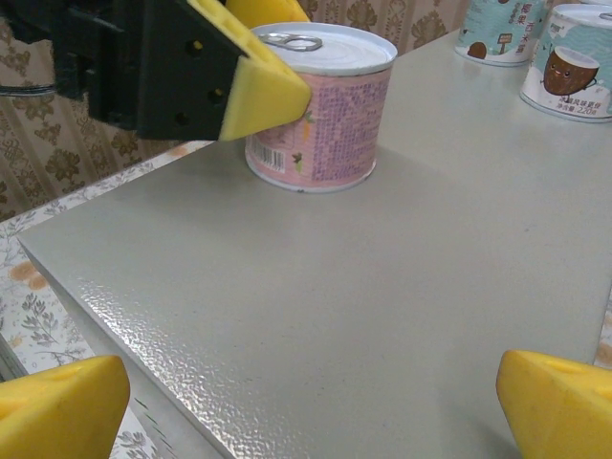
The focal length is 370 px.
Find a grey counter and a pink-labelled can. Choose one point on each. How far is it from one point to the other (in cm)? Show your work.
Grey counter: pixel (382, 288), depth ≈ 14.7 cm
Pink-labelled can: pixel (320, 106), depth ≈ 16.0 cm
Offset in the image plane ≈ 7.9 cm
Depth offset = 16.0 - 14.7 = 1.3 cm
Total distance = sqrt(offset in the image plane^2 + depth offset^2) = sqrt(7.9^2 + 1.3^2) = 8.0 cm
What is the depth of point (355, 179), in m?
0.20
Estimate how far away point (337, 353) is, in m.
0.12
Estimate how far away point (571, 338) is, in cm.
13.3
